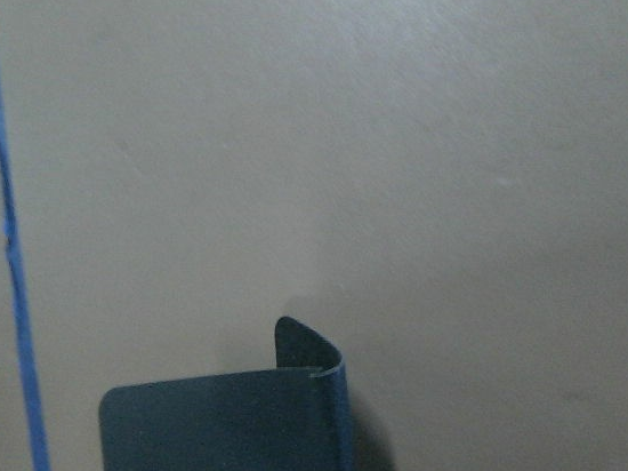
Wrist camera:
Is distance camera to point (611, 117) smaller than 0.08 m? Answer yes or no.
No.
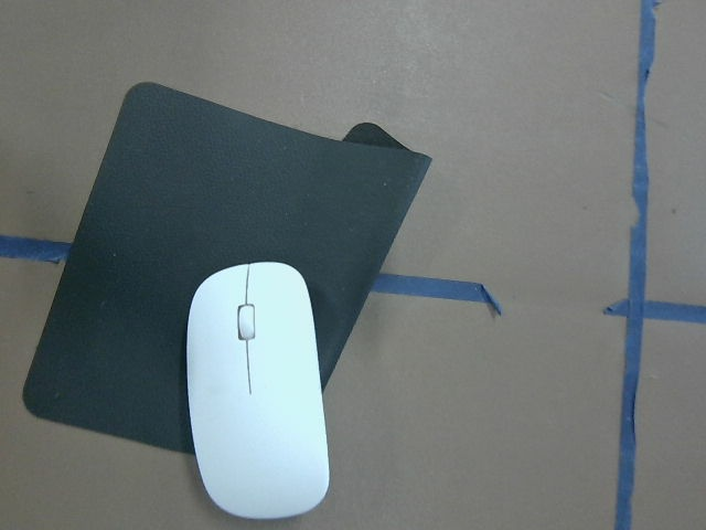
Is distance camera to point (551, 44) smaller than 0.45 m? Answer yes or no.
Yes.
